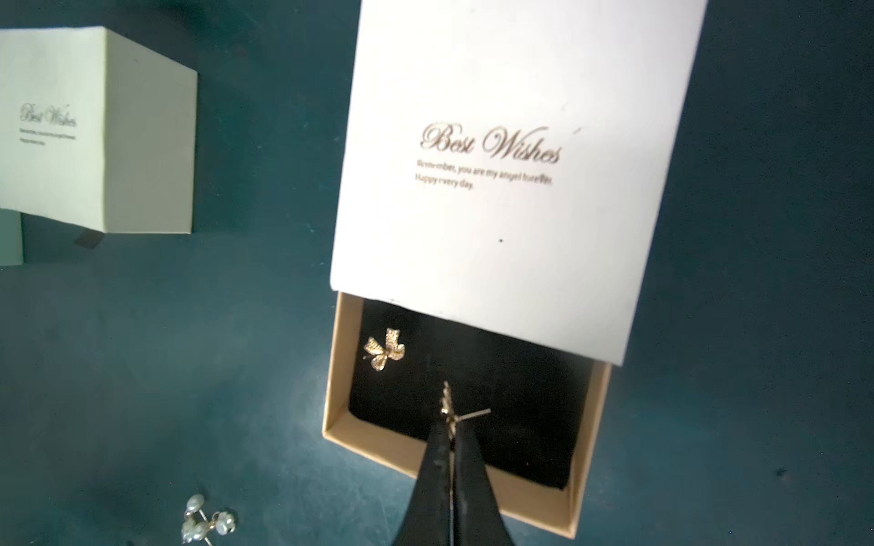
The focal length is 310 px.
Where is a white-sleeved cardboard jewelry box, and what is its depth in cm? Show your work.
Position in the image: (517, 105)
Edges: (339, 199), (644, 270)
Apparent span = √((644 − 339)² + (270 − 199)²) = 313 px
Physical span ≈ 9.4 cm
Distance from the camera = focal length × physical span / apparent span = 310 × 9.4 / 313 = 9.3 cm
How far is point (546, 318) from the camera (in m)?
0.09
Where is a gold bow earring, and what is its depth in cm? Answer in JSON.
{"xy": [393, 351], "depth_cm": 11.9}
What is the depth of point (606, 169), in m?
0.08
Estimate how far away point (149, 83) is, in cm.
14.2
